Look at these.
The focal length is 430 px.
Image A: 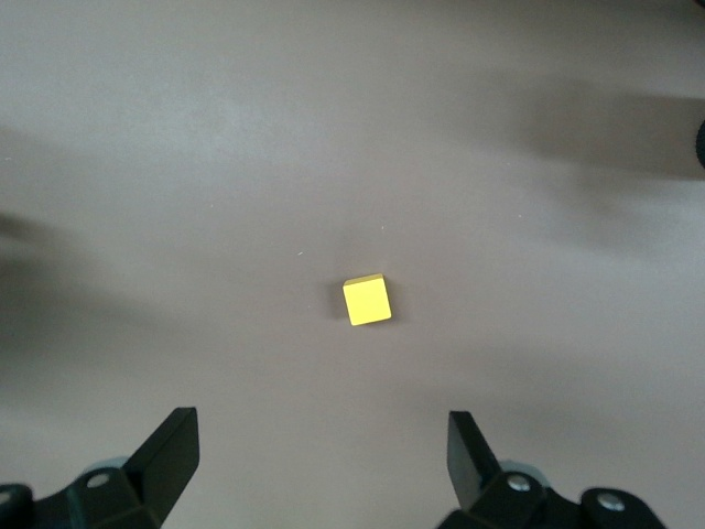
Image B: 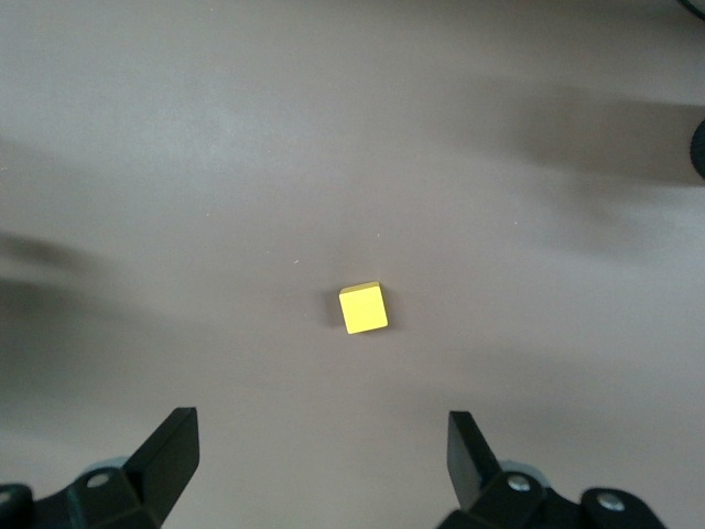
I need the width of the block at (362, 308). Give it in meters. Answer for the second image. approx. 0.053 metres
